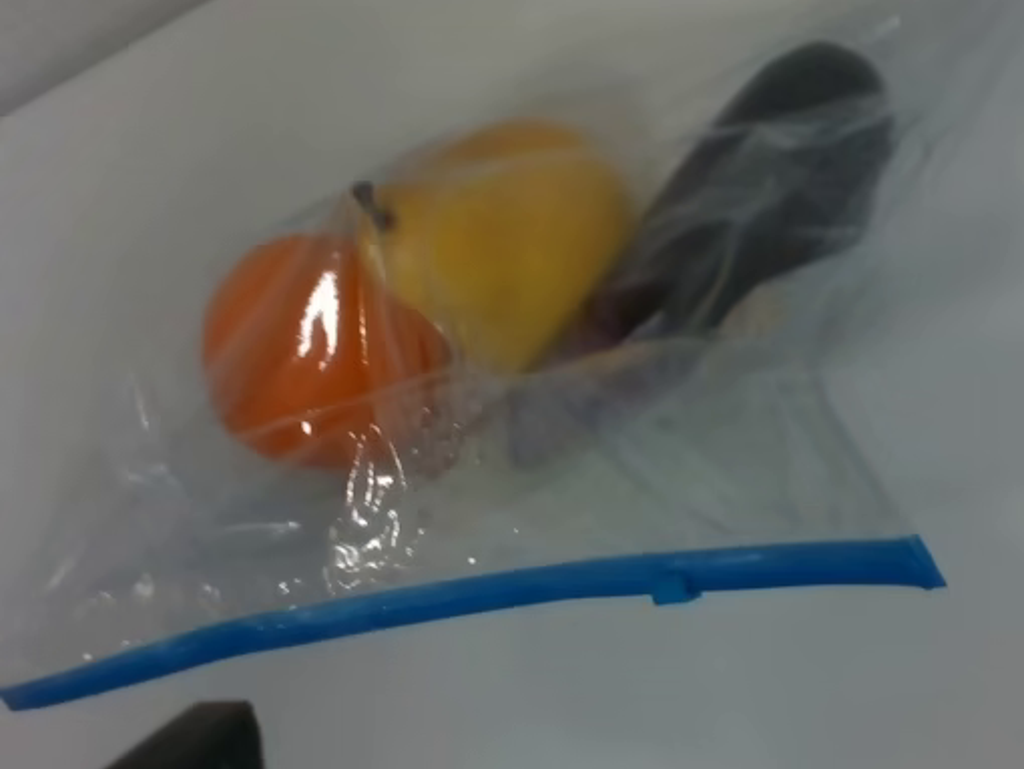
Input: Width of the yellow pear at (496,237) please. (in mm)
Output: 66
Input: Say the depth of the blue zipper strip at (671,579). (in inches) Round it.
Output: 12
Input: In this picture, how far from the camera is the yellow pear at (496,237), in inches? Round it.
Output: 12
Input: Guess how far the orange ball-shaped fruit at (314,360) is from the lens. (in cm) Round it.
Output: 34
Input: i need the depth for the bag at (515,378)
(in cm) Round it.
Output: 32
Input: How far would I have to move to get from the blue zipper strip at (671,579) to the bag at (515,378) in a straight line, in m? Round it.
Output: 0.07
